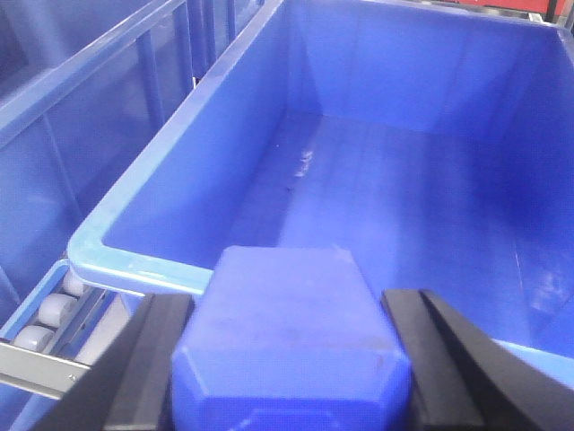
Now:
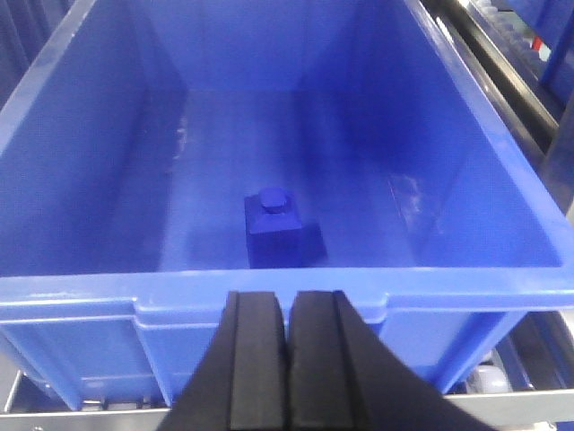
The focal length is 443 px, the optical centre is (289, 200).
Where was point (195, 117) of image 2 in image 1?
[325, 141]
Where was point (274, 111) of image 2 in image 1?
[403, 150]
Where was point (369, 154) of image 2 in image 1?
[498, 214]
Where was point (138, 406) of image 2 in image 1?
hidden
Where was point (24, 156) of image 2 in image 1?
[185, 154]
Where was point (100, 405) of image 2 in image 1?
hidden
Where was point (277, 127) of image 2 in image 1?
[404, 165]
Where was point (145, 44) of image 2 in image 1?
[295, 66]
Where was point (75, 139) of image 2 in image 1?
[223, 145]
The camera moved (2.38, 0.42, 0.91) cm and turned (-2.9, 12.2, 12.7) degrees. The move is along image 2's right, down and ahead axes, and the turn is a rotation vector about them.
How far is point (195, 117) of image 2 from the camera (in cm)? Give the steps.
Match in image 1: (325, 141)
Lens distortion: small
Without the rotation = (325, 141) rotated by (2.9, -12.2, -12.7) degrees = (214, 121)
Shift in x = 214 - 195 = 19 px
Pixels from centre = 214 - 289 = -75 px
Depth = (focal length · move right - pixels from centre · move ahead) / shift = (443 · 2.38 - (-75) · 0.91) / 19 = (1054.34 - (-68.25)) / 19 = 1122.59 / 19 = 59.1 cm
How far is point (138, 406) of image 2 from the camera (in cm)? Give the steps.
Match in image 1: hidden, so can't triangulate
Depth ≈ 31.9 cm
